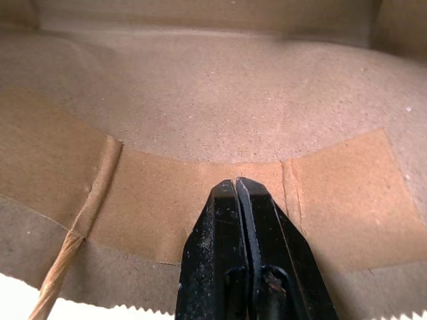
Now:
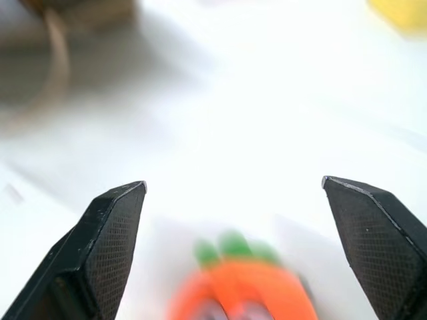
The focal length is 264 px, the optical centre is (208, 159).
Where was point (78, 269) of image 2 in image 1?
on the gripper
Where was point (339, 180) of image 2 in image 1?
on the gripper
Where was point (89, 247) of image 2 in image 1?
on the gripper
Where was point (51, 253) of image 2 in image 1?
on the gripper
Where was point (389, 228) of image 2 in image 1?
on the gripper
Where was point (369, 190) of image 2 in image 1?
on the gripper
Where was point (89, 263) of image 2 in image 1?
on the gripper
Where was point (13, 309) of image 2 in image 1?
on the gripper
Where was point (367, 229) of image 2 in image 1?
on the gripper
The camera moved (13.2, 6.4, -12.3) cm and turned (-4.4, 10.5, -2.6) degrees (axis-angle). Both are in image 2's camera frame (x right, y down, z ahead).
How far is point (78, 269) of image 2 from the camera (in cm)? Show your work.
In image 1: it moves with the camera, so can't triangulate
Depth by eye ≈ 5.7 cm
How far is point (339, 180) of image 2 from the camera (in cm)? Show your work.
In image 1: it moves with the camera, so can't triangulate
Depth by eye ≈ 9.1 cm
